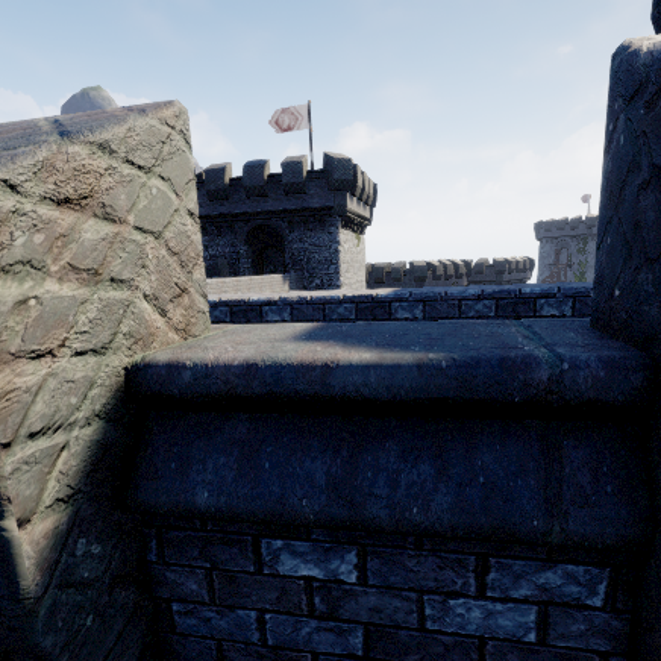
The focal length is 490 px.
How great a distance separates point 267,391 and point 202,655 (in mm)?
1102

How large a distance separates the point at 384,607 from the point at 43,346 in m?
1.32

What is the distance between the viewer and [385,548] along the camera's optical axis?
1499 mm

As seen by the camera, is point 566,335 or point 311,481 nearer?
point 311,481

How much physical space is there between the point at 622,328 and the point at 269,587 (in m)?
1.47

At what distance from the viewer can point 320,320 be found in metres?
5.61

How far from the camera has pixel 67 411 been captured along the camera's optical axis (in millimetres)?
1409

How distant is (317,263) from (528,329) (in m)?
30.1

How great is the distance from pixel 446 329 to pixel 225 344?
899 mm

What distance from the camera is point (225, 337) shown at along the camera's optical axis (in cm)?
210

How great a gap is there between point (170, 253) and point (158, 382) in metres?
0.60

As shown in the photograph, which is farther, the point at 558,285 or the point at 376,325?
the point at 558,285

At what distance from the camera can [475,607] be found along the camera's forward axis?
4.78ft

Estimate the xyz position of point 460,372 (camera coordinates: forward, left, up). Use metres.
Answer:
(1.40, -0.38, -0.13)

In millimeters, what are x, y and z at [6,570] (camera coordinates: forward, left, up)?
(1204, 839, -625)

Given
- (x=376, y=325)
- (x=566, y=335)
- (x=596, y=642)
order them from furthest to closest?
(x=376, y=325), (x=566, y=335), (x=596, y=642)

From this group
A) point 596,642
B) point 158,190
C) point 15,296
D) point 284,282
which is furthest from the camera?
point 284,282

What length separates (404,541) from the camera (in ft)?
4.86

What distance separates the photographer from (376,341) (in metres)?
1.78

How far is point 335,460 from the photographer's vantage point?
4.92 feet

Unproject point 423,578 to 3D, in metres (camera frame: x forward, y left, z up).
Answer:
(1.48, -0.30, -0.80)

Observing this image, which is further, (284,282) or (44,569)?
(284,282)

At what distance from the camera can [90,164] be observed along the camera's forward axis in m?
1.58
